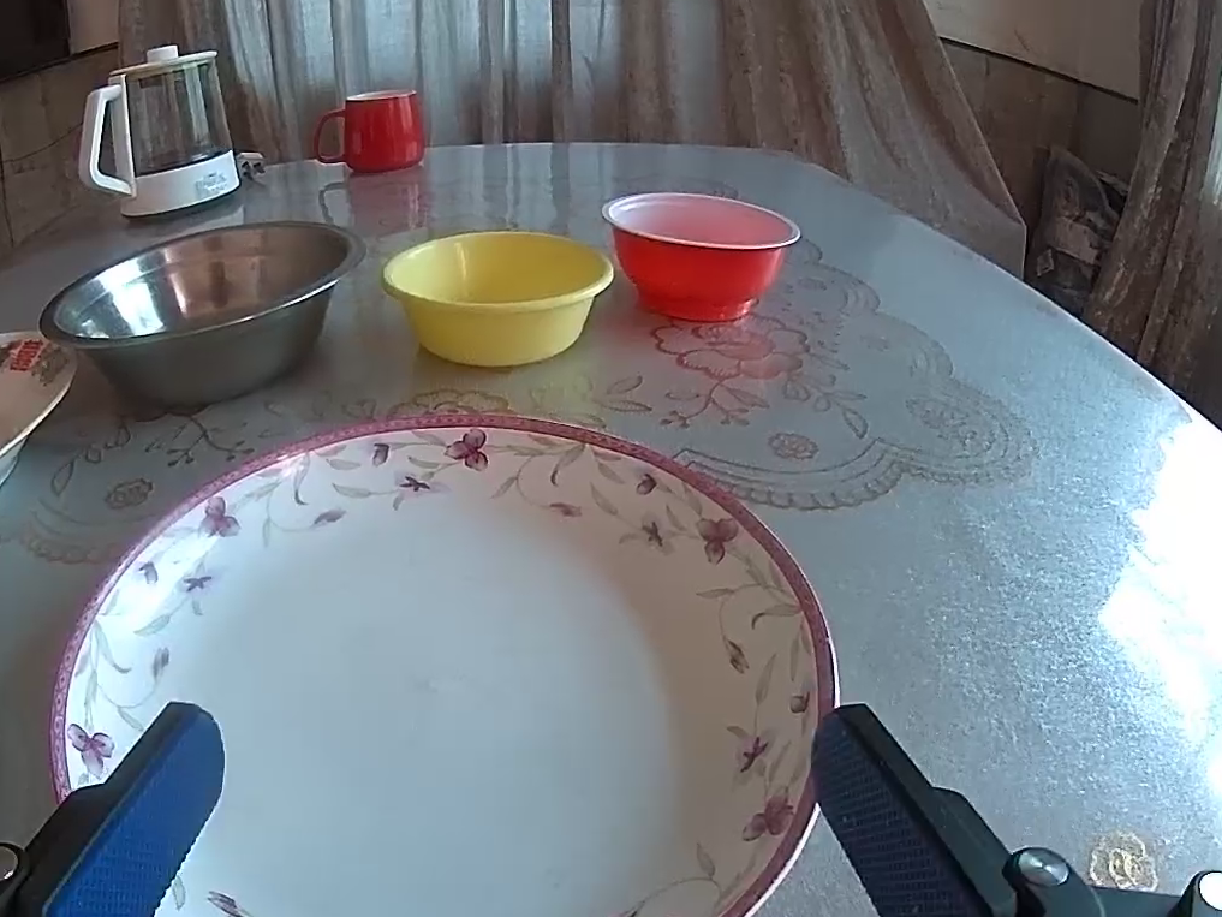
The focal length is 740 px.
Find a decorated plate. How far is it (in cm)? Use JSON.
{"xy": [516, 680], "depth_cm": 20.0}
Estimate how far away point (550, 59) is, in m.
1.686
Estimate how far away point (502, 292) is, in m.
0.408
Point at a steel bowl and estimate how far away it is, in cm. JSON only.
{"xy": [208, 339], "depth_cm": 29.3}
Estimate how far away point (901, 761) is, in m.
0.084
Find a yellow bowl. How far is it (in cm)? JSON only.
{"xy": [502, 273], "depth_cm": 40.7}
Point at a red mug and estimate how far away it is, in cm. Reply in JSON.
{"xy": [382, 137], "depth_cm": 72.3}
